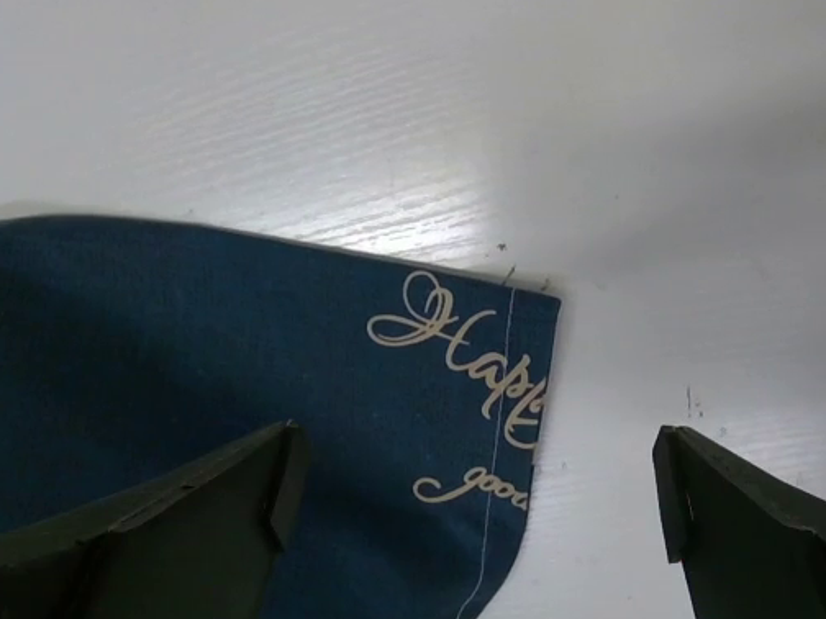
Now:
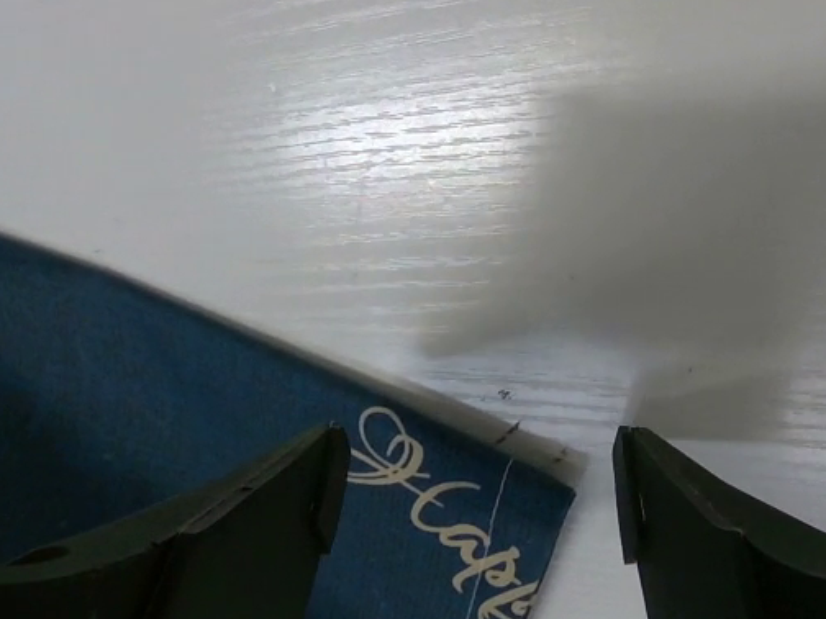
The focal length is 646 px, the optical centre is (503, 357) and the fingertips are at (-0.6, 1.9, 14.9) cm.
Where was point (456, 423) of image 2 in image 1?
[473, 273]
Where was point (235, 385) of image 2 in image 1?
[306, 286]
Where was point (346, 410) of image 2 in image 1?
[393, 281]
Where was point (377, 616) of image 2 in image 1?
[424, 469]
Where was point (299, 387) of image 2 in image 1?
[357, 272]
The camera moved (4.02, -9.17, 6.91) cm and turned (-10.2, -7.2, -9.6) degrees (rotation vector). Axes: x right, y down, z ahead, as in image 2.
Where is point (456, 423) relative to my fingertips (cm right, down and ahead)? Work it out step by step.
In image 1: (473, 273)
Lens distortion: small
Corrected for the turn = (473, 273) rotated by (10.2, 7.2, 9.6) degrees = (580, 155)
Shift in y = 155 − 423 = -268 px
Pixels from centre = 155 − 357 = -202 px
Depth = (focal length × move down − pixels from centre × move ahead) / shift = (646 × (-9.17) − (-202) × 6.91) / (-268) = (-5923.82 − (-1395.82)) / (-268) = -4528 / (-268) = 16.9 cm
Right of the camera = (x − centre x) × depth / focal length = (456 − 503) × 16.9 / 646 = -1.2 cm
Down from the camera = (y − centre y) × depth / focal length = (423 − 357) × 16.9 / 646 = 1.7 cm
Offset = (right, down, depth) − fingertips = (-1.2, 1.7, 16.9) − (-0.6, 1.9, 14.9) = (-0.6, -0.2, 2.0) cm
Is that point where the fingertips would close? maybe
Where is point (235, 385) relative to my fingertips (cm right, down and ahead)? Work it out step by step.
In image 1: (306, 286)
Lens distortion: small
Corrected for the turn = (306, 286) rotated by (10.2, 7.2, 9.6) degrees = (410, 144)
Shift in y = 144 − 385 = -241 px
Pixels from centre = 144 − 357 = -213 px
Depth = (focal length × move down − pixels from centre × move ahead) / shift = (646 × (-9.17) − (-213) × 6.91) / (-241) = (-5923.82 − (-1471.83)) / (-241) = -4451.99 / (-241) = 18.5 cm
Right of the camera = (x − centre x) × depth / focal length = (235 − 503) × 18.5 / 646 = -7.7 cm
Down from the camera = (y − centre y) × depth / focal length = (385 − 357) × 18.5 / 646 = 0.8 cm
Offset = (right, down, depth) − fingertips = (-7.7, 0.8, 18.5) − (-0.6, 1.9, 14.9) = (-7.1, -1.1, 3.6) cm
Is that point where the fingertips would close? no
